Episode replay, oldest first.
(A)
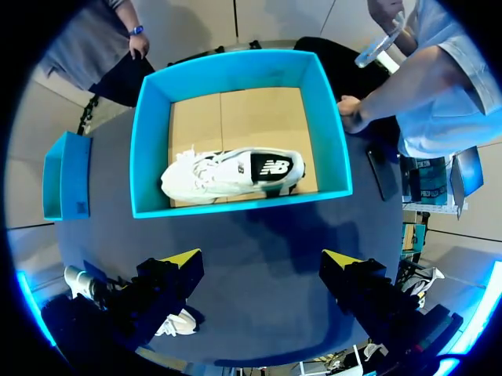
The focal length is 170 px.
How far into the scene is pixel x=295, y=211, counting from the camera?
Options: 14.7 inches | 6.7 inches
14.7 inches
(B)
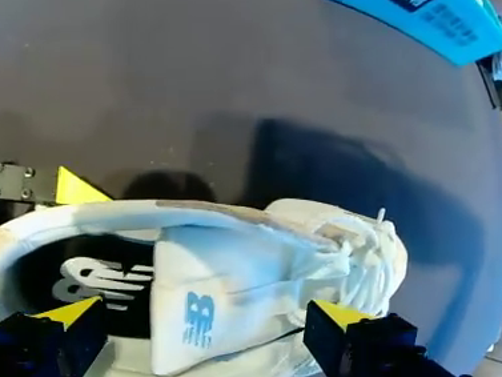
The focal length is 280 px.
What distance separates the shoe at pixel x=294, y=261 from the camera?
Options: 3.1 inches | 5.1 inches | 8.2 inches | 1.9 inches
5.1 inches
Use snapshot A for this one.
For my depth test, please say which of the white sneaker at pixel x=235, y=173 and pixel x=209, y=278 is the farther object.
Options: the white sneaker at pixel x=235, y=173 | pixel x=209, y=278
pixel x=209, y=278
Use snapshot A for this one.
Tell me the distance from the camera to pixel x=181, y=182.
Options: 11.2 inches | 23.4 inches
11.2 inches
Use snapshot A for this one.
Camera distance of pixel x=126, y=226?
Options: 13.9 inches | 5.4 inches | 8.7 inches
13.9 inches
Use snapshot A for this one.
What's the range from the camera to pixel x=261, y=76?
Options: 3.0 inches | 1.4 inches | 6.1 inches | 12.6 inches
12.6 inches
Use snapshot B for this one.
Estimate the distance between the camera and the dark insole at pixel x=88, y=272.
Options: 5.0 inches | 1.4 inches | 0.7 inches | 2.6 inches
5.0 inches
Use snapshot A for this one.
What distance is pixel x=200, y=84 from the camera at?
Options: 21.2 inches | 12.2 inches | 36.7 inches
12.2 inches
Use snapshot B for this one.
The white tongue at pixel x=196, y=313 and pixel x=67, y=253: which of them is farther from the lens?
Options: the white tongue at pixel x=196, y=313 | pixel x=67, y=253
pixel x=67, y=253
